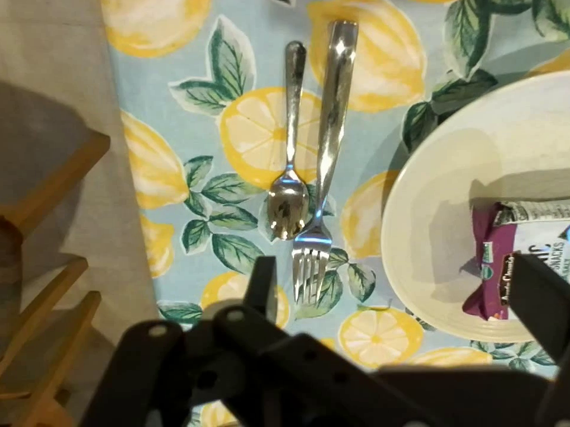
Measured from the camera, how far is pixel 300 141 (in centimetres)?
29.2

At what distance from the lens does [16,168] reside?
121.2 centimetres

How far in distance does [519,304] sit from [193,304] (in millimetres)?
283

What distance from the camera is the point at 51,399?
1157 mm

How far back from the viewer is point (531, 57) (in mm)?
254

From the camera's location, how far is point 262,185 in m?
0.31

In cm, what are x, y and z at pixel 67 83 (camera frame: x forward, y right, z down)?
(108.2, -51.6, -31.1)

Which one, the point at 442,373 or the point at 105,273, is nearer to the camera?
the point at 442,373

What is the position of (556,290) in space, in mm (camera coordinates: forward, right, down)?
(125, 81, 23)

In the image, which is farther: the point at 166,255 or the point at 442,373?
the point at 166,255

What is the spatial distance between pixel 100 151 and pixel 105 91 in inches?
5.78

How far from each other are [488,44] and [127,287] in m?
1.34

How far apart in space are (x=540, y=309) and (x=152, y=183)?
10.17 inches

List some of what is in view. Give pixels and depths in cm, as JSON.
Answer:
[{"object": "cream plate", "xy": [418, 195], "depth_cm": 29.2}, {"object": "smaller spoon", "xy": [288, 204], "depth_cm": 30.8}, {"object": "silver fork", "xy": [335, 107], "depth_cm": 27.2}]

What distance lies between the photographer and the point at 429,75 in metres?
0.26

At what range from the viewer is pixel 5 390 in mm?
1161

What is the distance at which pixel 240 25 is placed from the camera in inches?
10.10

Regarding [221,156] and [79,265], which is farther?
[79,265]
